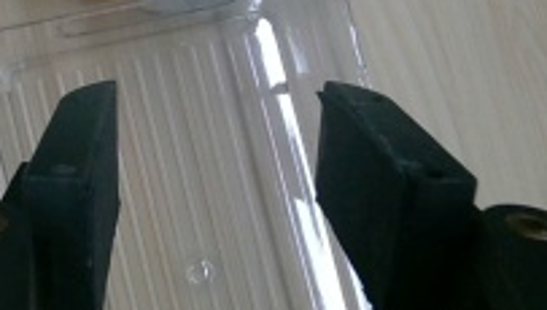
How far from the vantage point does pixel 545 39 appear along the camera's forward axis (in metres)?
0.383

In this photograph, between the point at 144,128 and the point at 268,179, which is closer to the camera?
the point at 144,128

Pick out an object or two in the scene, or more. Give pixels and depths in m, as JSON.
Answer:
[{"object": "ribbed tray floor", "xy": [192, 57], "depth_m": 0.311}]

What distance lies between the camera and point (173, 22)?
0.308 meters

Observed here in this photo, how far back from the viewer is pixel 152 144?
0.996 ft

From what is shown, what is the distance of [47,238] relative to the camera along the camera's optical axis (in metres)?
0.070

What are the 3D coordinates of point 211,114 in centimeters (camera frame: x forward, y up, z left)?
(31.4, 2.2, 3.4)

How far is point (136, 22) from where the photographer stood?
30.1cm

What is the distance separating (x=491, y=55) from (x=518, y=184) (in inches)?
3.04

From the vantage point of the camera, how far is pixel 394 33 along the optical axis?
35.0 centimetres

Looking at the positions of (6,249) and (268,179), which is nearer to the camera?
(6,249)

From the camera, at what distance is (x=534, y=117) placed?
379mm

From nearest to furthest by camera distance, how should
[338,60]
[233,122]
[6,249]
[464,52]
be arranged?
[6,249] < [233,122] < [338,60] < [464,52]

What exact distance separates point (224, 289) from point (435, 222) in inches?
10.01

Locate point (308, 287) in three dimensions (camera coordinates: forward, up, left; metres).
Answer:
(0.331, -0.070, -0.017)

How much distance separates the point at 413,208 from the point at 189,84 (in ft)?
0.822

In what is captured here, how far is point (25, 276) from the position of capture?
0.059 metres

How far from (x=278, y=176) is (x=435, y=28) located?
13.0 cm
